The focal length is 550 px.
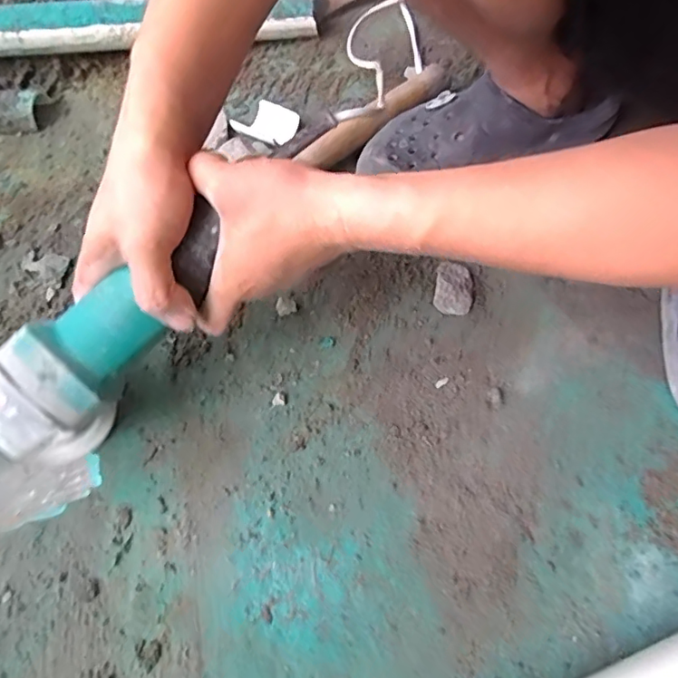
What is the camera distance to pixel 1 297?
498 millimetres

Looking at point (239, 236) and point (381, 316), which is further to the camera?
point (381, 316)

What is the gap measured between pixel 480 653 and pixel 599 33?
1.296ft

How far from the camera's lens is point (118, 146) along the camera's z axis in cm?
31.9

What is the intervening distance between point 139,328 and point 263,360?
12.8 centimetres

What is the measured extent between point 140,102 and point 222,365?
0.214 meters

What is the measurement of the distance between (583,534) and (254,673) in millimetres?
237

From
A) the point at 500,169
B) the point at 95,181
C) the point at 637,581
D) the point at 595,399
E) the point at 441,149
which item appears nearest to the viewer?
the point at 500,169

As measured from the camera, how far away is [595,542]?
37.7 centimetres

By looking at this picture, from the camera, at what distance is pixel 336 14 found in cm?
68.0

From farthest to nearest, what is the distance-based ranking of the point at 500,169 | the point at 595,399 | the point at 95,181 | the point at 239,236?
the point at 95,181 → the point at 595,399 → the point at 239,236 → the point at 500,169

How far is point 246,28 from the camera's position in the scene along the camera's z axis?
345 mm

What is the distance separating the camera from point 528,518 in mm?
372

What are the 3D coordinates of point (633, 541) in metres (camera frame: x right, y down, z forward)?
(0.201, 0.138, 0.376)

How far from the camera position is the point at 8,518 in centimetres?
40.7

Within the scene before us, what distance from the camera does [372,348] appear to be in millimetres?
462

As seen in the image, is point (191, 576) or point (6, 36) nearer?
point (191, 576)

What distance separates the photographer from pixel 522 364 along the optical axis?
449mm

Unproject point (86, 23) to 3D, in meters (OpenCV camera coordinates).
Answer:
(-0.277, -0.347, 0.605)

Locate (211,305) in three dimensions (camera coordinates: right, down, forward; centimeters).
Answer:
(-8.3, -2.2, 35.8)

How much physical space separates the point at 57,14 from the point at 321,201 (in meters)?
0.502

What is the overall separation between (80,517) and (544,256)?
360mm

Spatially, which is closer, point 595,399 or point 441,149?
point 595,399
